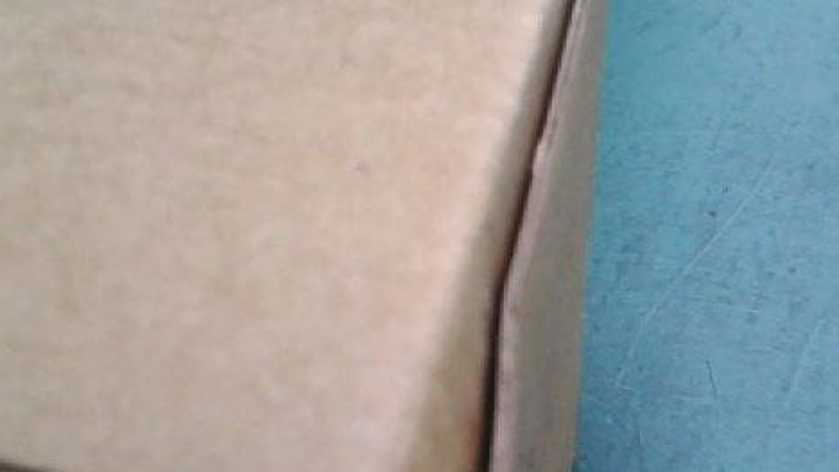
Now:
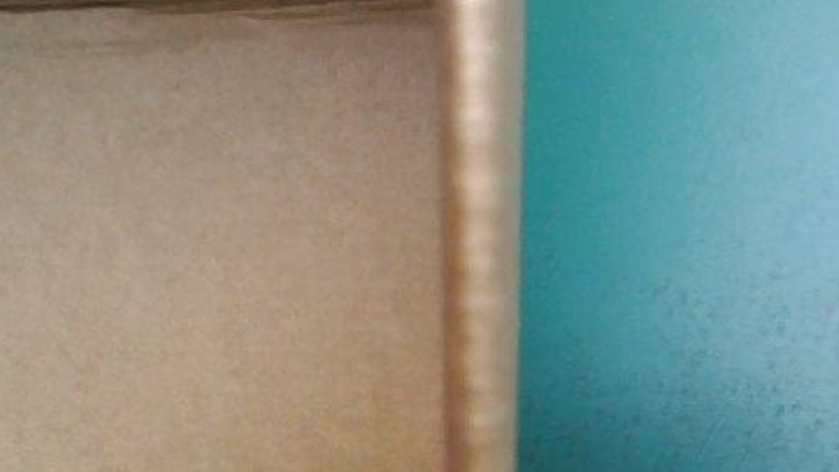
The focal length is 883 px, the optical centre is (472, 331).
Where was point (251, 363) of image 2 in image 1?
out of view
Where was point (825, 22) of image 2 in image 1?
out of view
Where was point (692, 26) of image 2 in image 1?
out of view
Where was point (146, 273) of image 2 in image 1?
out of view
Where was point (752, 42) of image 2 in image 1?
out of view
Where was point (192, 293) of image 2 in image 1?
out of view
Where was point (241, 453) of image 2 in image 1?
out of view
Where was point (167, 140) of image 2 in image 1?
out of view
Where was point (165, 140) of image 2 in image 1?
out of view
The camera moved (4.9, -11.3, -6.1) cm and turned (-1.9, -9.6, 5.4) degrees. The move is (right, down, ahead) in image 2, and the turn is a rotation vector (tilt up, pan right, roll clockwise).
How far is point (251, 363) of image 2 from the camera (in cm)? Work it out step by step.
Match in image 1: out of view, so can't triangulate
Estimated depth ~ 17.8 cm
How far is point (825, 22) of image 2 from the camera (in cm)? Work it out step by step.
Match in image 1: out of view, so can't triangulate
Estimated depth ~ 35.9 cm
